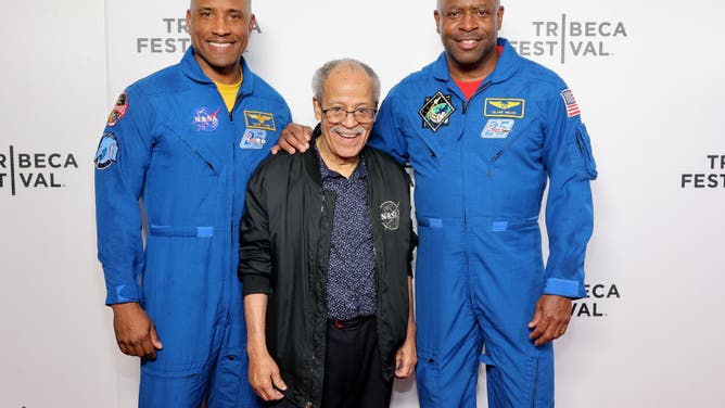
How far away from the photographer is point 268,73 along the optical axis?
2.48 metres

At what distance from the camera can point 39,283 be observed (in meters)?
2.51

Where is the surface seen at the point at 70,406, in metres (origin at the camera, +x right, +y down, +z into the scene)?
(-1.28, 0.88, 2.57)

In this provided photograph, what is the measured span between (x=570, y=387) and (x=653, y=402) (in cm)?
39

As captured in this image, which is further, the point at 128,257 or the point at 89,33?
the point at 89,33

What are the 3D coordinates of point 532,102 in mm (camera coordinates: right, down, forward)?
(538, -321, 1863)

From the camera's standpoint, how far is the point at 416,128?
1.95 metres

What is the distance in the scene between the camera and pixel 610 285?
2.62 meters

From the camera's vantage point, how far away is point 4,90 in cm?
243

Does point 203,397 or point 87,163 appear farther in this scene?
point 87,163

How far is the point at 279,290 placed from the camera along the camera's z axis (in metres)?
1.63

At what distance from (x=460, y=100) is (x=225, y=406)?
1245 millimetres

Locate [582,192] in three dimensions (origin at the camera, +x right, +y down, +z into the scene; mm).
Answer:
(683, -35, 1829)

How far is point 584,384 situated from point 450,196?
136cm

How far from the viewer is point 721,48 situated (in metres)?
2.54

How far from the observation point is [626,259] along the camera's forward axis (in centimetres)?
260

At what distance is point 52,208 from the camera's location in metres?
2.49

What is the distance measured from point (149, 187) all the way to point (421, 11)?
1.35 m

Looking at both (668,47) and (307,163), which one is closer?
(307,163)

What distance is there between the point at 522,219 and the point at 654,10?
1.30 m

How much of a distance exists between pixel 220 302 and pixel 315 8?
4.32 ft
